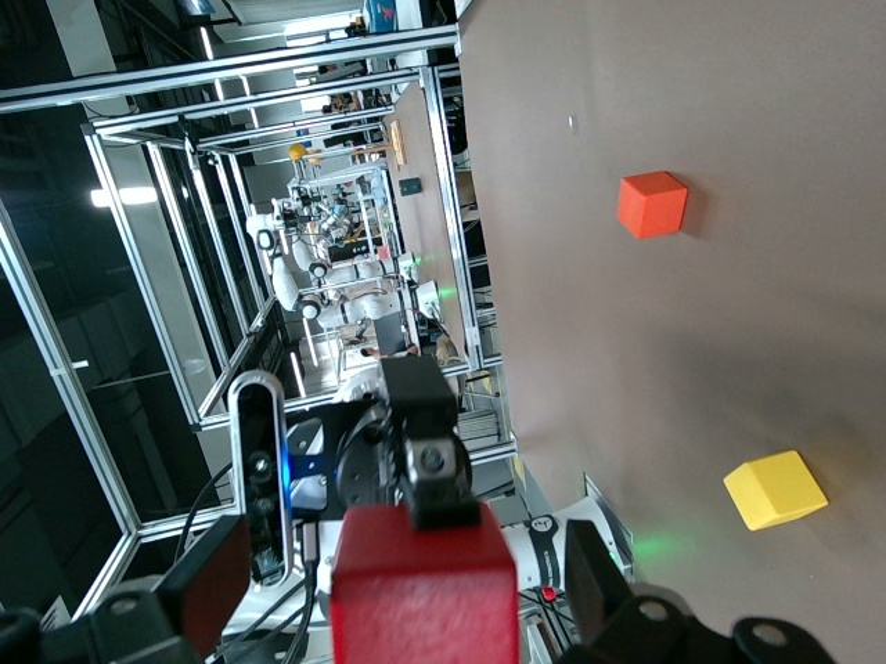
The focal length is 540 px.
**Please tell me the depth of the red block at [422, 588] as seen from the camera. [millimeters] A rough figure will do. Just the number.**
150

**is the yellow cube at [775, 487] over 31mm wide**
yes

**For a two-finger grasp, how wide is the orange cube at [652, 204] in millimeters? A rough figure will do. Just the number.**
67

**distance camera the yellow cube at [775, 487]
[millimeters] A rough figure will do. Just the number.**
448

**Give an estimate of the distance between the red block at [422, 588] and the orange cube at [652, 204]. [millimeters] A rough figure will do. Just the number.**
483

